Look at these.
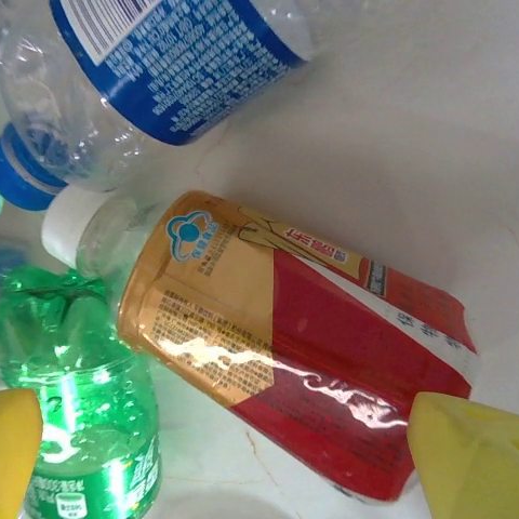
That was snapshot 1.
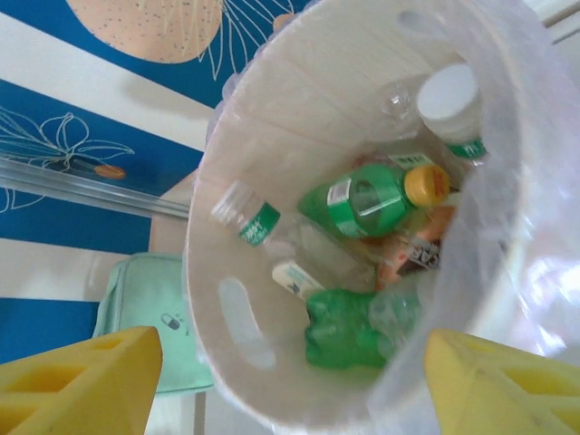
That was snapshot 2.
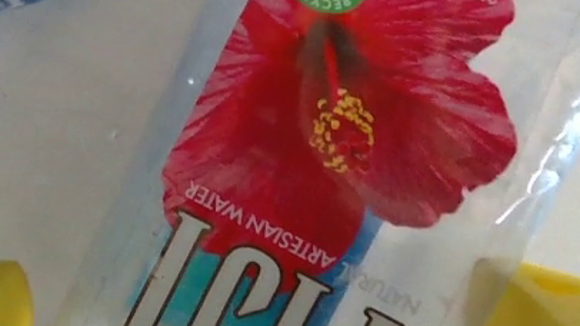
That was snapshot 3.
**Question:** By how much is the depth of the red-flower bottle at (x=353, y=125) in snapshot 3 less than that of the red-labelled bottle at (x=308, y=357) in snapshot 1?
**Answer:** 30 millimetres

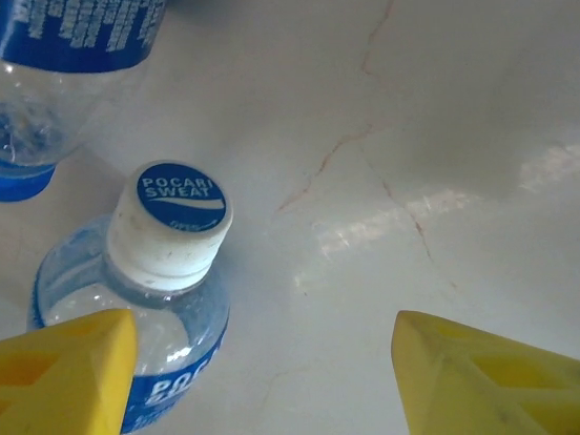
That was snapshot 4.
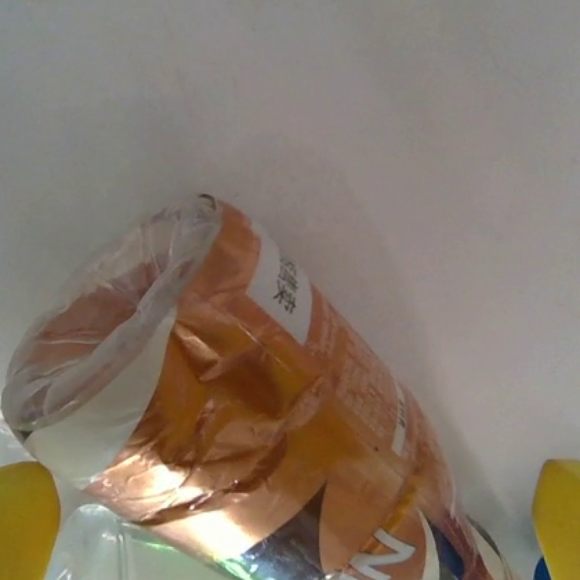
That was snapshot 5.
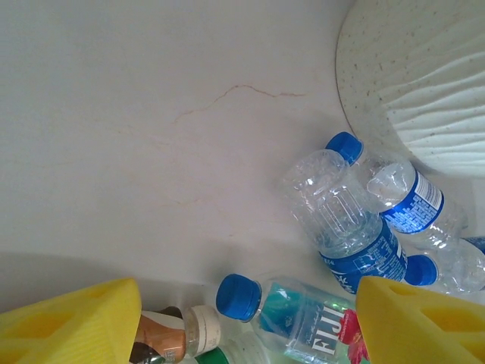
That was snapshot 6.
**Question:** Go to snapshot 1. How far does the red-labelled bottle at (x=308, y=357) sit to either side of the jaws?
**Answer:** right by 20 millimetres

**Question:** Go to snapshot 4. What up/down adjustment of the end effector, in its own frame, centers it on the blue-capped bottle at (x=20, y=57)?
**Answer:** up by 58 millimetres

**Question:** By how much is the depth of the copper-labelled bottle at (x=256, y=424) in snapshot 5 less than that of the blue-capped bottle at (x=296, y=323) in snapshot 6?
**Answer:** 136 millimetres

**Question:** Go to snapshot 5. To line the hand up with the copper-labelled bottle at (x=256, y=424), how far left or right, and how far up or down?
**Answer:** left by 6 millimetres, up by 17 millimetres

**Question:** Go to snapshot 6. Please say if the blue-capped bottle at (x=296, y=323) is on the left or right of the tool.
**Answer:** right

